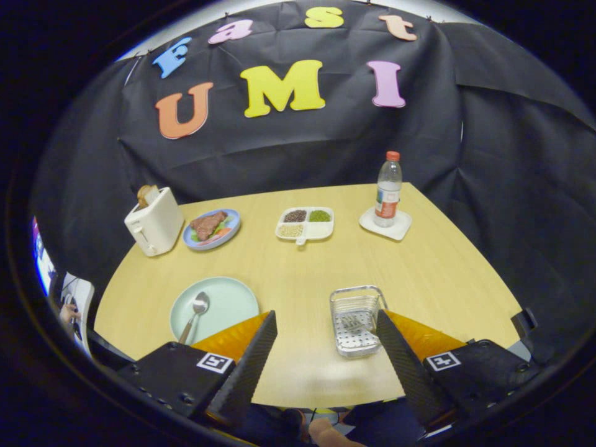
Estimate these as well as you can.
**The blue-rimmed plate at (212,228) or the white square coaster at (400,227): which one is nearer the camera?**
The white square coaster

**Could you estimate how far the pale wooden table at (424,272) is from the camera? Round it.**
35 cm

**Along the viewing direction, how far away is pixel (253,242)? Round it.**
55 cm

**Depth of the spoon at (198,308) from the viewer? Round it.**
35 cm

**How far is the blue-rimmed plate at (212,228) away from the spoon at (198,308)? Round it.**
32 cm

